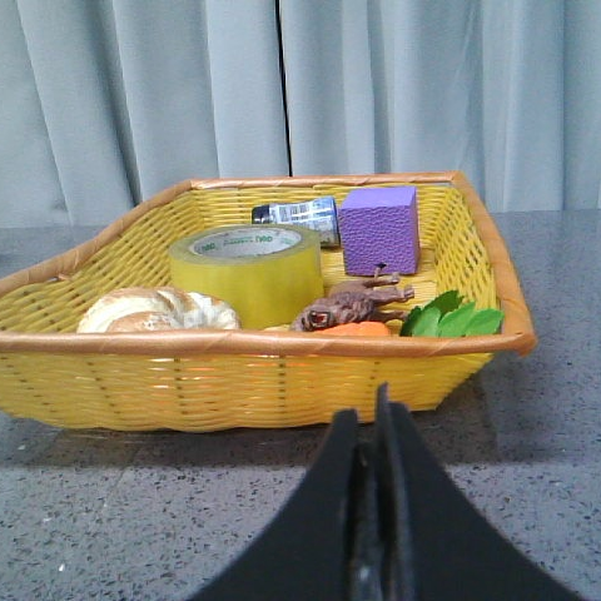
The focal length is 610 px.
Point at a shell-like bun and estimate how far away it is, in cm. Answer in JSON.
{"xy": [127, 309], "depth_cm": 33.2}
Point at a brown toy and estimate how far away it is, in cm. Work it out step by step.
Pixel: (354, 299)
Edge pixels: (308, 306), (413, 292)
Size in the image = √((413 − 308)² + (306 − 292)²) = 106 px
True size ≈ 6.6 cm
Depth = focal length × true size ÷ size in the image = 610 × 6.6 ÷ 106 = 38.0 cm
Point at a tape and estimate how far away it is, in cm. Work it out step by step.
Pixel: (259, 268)
Edge pixels: (172, 279), (321, 275)
Size in the image = √((321 − 172)² + (279 − 275)²) = 149 px
True size ≈ 10.5 cm
Depth = focal length × true size ÷ size in the image = 610 × 10.5 ÷ 149 = 43.0 cm
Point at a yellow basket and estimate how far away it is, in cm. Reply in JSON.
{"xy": [190, 381], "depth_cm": 27.1}
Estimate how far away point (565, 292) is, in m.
0.495
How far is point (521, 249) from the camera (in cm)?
61.5
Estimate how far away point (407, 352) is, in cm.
25.5
